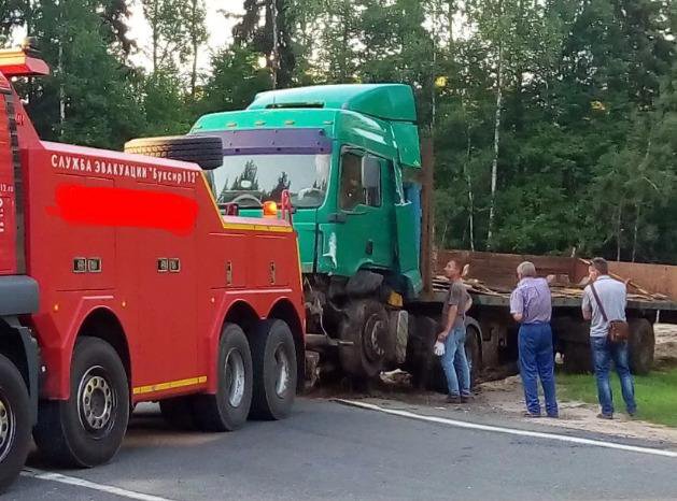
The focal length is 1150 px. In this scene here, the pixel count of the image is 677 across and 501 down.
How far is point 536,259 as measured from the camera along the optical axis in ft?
68.7

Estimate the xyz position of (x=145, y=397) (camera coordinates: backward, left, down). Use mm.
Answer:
(-9211, 1542, 1176)

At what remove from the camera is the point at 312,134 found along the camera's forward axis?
43.5 ft

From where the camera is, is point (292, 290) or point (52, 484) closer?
point (52, 484)

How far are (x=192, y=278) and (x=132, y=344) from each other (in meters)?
1.11

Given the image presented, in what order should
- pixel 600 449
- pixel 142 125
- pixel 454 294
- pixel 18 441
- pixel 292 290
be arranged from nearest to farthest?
pixel 18 441 → pixel 600 449 → pixel 292 290 → pixel 454 294 → pixel 142 125

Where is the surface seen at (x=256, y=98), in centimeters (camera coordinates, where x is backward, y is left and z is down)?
(-1538, 109, -203)

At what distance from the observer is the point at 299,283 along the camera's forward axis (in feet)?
40.5

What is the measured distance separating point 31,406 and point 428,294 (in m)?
8.37

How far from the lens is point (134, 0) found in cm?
4831

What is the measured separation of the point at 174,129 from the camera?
4125 centimetres

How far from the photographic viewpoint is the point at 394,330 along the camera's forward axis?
14.3m

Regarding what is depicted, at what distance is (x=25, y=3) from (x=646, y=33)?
24.5 m

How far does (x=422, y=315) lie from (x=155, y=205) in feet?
23.1

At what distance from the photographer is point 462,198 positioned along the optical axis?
140 feet

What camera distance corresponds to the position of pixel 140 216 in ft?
30.0

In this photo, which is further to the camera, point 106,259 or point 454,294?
point 454,294

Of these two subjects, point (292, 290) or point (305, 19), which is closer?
point (292, 290)

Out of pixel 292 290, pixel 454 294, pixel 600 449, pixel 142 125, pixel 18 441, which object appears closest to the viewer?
pixel 18 441

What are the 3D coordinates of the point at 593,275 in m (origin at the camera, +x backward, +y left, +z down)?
(-13.35, -2.96, 0.29)

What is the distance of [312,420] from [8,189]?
15.9 feet

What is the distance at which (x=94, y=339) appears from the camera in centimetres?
855

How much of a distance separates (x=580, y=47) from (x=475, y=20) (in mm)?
5660
